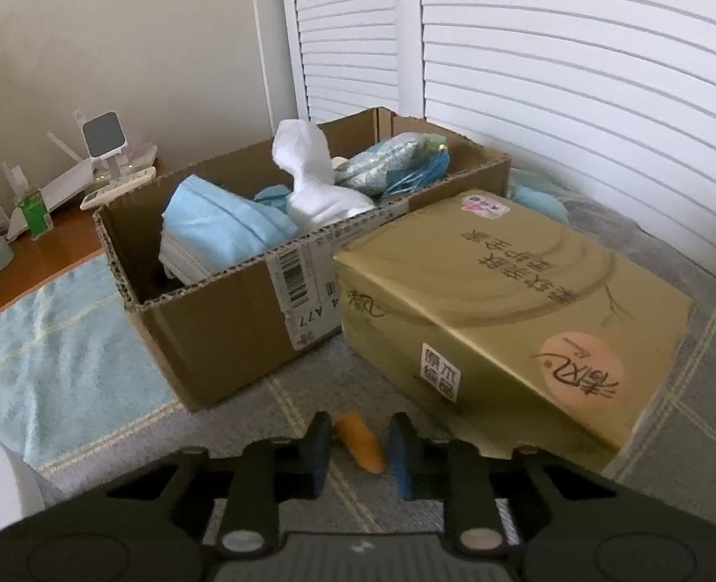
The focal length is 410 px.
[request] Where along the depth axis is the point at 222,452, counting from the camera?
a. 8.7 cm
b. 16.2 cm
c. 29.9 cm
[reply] b.
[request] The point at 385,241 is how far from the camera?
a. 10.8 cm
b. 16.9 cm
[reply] b.
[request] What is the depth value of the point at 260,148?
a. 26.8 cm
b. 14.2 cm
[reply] a.
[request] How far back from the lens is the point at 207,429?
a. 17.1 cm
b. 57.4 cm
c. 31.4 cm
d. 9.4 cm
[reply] a.
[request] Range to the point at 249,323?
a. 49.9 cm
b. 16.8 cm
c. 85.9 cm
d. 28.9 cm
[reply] b.
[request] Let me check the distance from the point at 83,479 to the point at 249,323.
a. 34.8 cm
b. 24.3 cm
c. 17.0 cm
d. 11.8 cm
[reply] d.
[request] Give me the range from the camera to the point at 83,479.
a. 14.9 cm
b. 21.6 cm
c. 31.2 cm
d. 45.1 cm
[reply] a.
